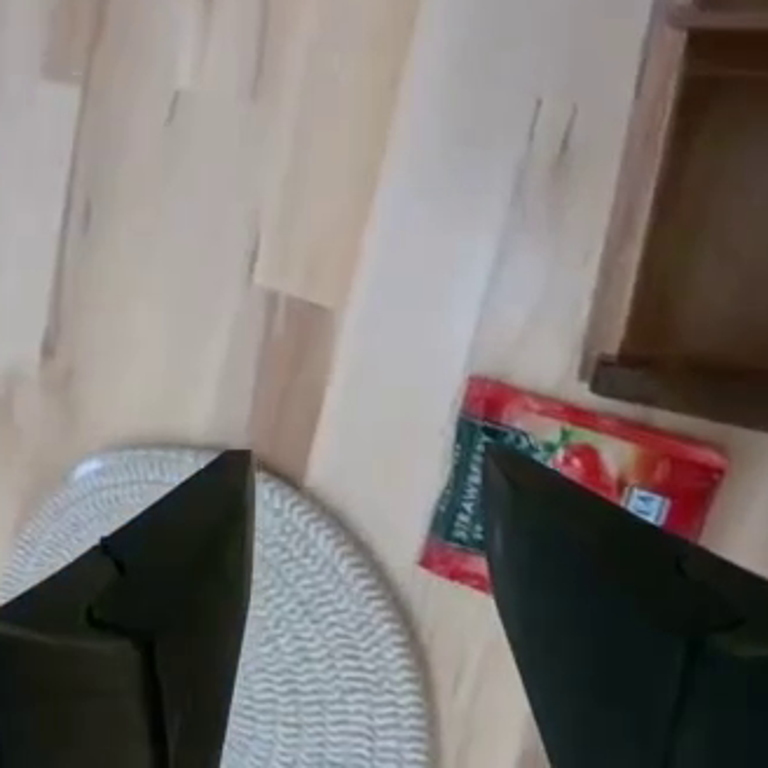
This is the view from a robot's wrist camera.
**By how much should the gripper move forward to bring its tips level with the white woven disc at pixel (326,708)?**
11.1 centimetres or so.

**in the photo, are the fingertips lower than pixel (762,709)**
No.

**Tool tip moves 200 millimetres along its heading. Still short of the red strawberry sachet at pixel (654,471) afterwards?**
no

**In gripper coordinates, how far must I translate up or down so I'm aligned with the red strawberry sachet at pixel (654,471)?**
Move the gripper 4.9 centimetres down.

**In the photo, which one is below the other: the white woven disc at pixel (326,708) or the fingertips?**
The white woven disc at pixel (326,708) appears below the fingertips in the photo.

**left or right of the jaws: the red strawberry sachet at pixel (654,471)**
My answer: right.

